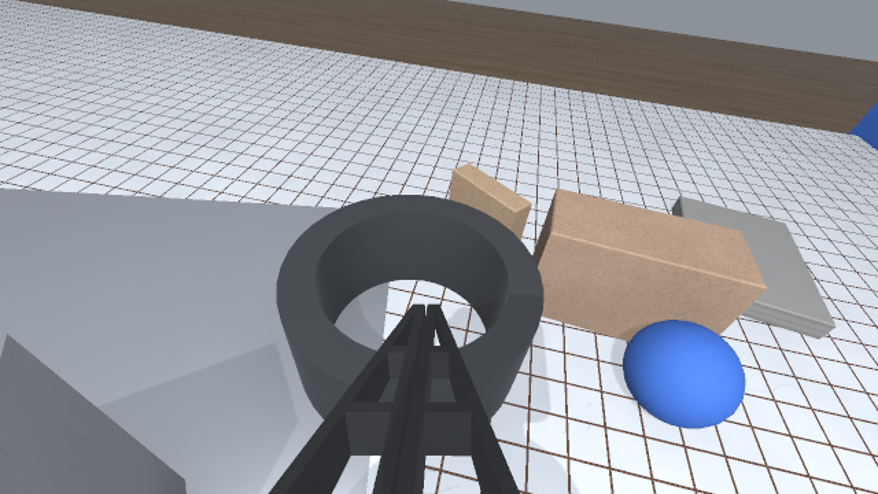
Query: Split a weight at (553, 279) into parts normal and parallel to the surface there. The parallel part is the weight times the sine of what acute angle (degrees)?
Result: about 90 degrees
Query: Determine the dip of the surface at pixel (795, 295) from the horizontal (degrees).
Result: about 0 degrees
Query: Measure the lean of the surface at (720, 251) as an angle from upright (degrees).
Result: about 90 degrees
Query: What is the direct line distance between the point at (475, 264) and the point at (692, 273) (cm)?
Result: about 9.1cm
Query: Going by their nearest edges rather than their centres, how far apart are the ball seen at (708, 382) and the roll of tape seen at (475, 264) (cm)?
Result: about 4.3cm
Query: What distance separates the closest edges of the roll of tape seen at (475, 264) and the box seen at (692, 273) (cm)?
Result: about 0.9cm
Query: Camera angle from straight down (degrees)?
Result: about 47 degrees
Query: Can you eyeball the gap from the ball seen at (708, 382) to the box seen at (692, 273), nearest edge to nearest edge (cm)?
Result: about 0.5cm
